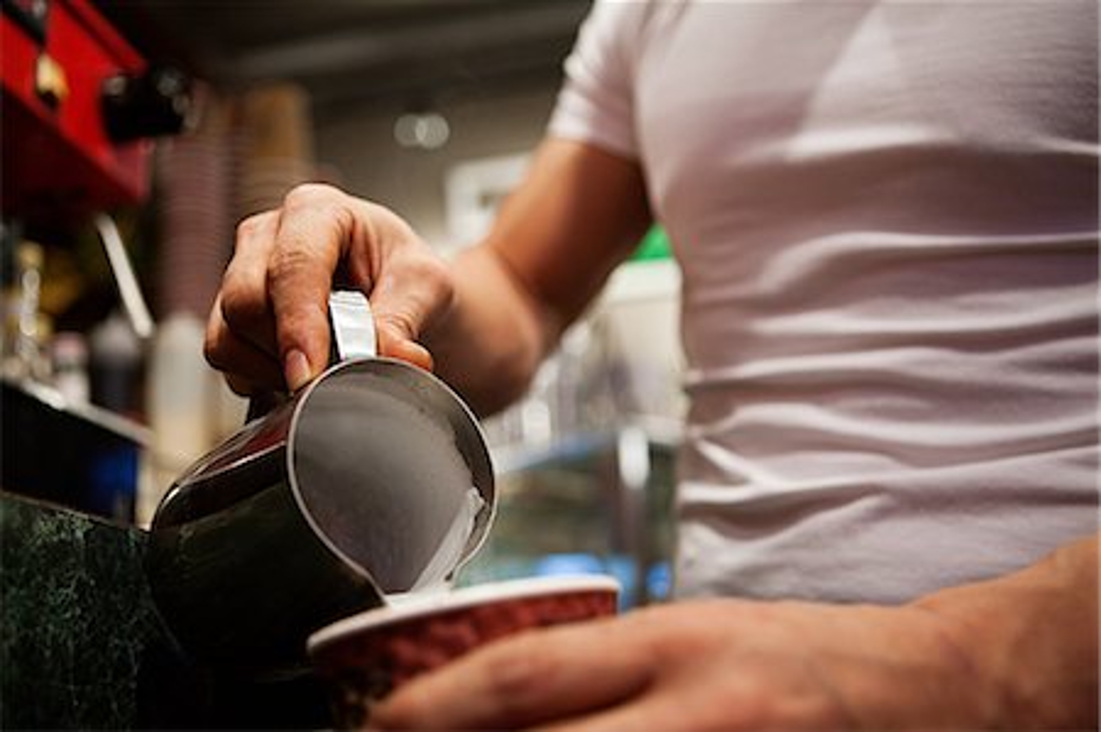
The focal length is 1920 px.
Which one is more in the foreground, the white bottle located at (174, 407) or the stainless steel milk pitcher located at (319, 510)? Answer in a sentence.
Looking at the white bottle located at (174, 407) and the stainless steel milk pitcher located at (319, 510), the camera sits closer to the stainless steel milk pitcher.
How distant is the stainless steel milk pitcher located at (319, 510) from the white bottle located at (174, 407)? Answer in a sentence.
The distance from the white bottle located at (174, 407) to the stainless steel milk pitcher located at (319, 510) is 101.2 cm.
